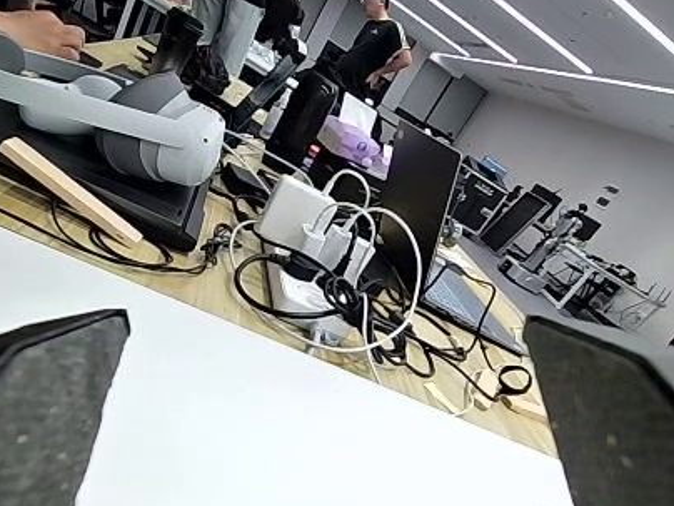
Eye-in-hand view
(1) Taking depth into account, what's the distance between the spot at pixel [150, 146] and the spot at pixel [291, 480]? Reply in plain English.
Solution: Roughly 0.352m in a straight line.
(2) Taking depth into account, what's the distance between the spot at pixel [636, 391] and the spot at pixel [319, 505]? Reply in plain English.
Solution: Roughly 0.280m in a straight line.
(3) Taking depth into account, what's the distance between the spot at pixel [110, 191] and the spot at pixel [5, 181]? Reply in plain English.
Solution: Roughly 0.085m in a straight line.
